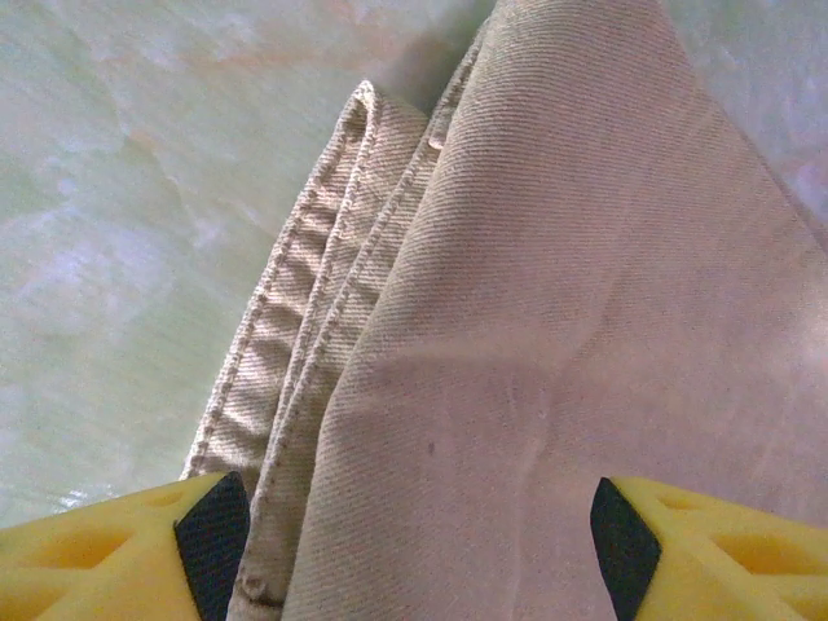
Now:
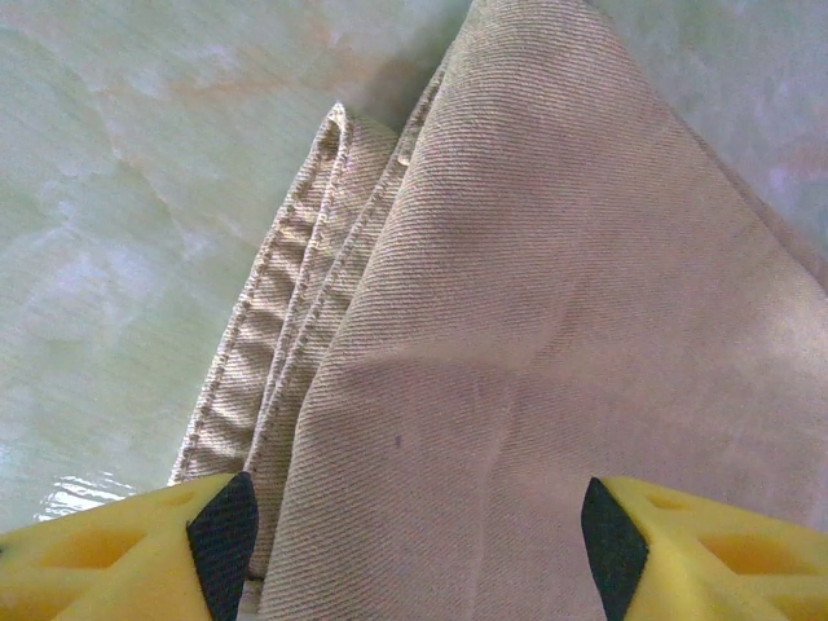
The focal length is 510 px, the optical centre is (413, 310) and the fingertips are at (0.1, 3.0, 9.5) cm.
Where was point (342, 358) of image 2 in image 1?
[373, 355]
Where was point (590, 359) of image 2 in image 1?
[628, 361]
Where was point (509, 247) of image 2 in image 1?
[549, 238]
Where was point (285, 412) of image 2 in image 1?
[305, 416]
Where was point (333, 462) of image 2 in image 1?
[361, 471]
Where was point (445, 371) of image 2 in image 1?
[480, 372]
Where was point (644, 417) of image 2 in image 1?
[680, 425]
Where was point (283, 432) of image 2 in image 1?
[304, 439]
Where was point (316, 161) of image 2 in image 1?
[340, 142]
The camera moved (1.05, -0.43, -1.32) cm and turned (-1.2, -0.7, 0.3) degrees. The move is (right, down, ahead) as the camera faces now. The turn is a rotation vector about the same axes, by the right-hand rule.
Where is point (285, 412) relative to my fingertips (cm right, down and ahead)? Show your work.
Same point in image 1: (305, 416)
Lens distortion: small
With the camera's turn undone = (305, 416) rotated by (1.2, 0.7, -0.3) degrees = (312, 405)
Parallax in x = 312 − 285 = 27 px
Pixels from centre = 312 − 413 = -101 px
Depth = (focal length × move right − pixels from centre × move ahead) / parallax = (510 × 1.05 − (-101) × (-1.32)) / 27 = (535.5 − 133.32) / 27 = 402.18 / 27 = 14.9 cm
Right of the camera = (x − centre x) × depth / focal length = (285 − 413) × 14.9 / 510 = -3.7 cm
Down from the camera = (y − centre y) × depth / focal length = (412 − 310) × 14.9 / 510 = 3.0 cm
From the fingertips = (right, down, depth) − fingertips = (-3.7, 3.0, 14.9) − (0.1, 3.0, 9.5) = (-3.8, 0.0, 5.4) cm
Would closing now pinch that exact spot? no
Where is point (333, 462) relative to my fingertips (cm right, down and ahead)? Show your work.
Same point in image 1: (361, 471)
Lens distortion: small
With the camera's turn undone = (361, 471) rotated by (1.2, 0.7, -0.3) degrees = (368, 459)
Parallax in x = 368 − 333 = 35 px
Pixels from centre = 368 − 413 = -45 px
Depth = (focal length × move right − pixels from centre × move ahead) / parallax = (510 × 1.05 − (-45) × (-1.32)) / 35 = (535.5 − 59.4) / 35 = 476.1 / 35 = 13.6 cm
Right of the camera = (x − centre x) × depth / focal length = (333 − 413) × 13.6 / 510 = -2.1 cm
Down from the camera = (y − centre y) × depth / focal length = (462 − 310) × 13.6 / 510 = 4.1 cm
From the fingertips = (right, down, depth) − fingertips = (-2.1, 4.1, 13.6) − (0.1, 3.0, 9.5) = (-2.2, 1.1, 4.1) cm
Would closing now pinch that exact spot? no
